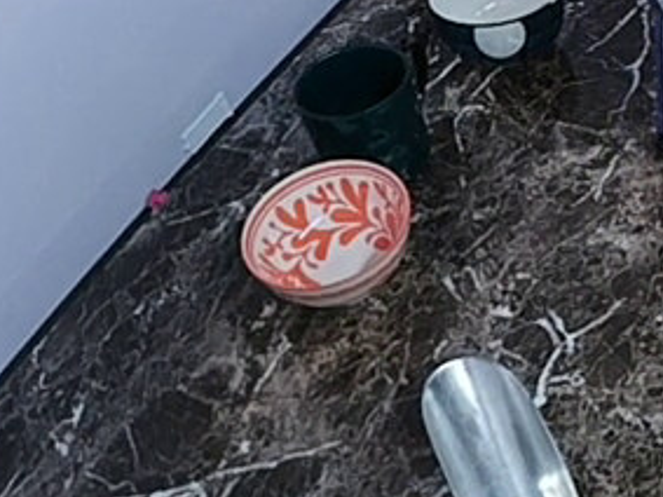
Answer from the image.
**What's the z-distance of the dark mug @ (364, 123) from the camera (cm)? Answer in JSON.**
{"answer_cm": 54}

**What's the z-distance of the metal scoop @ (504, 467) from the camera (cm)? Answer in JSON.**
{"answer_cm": 38}

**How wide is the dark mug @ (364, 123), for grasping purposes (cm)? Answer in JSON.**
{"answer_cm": 9}

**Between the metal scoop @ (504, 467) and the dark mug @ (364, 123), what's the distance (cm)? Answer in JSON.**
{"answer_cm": 26}

